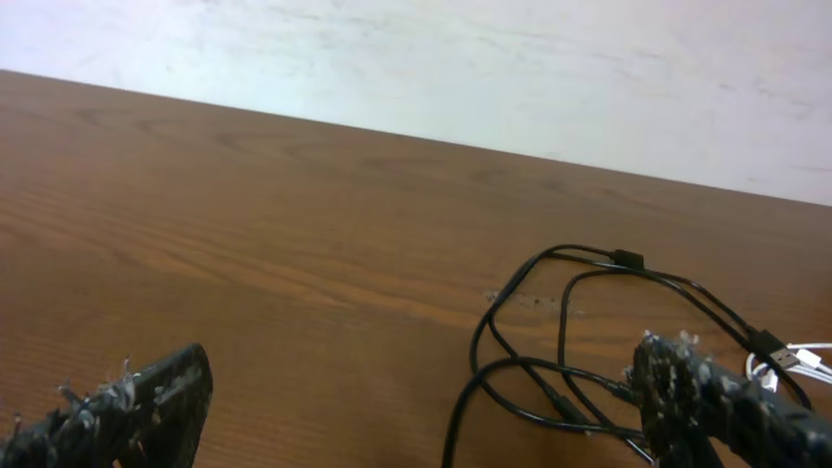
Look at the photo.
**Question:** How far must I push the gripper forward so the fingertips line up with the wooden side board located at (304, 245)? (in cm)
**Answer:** 26.2

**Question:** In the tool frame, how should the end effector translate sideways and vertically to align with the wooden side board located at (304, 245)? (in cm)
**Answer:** left by 9.7, down by 9.4

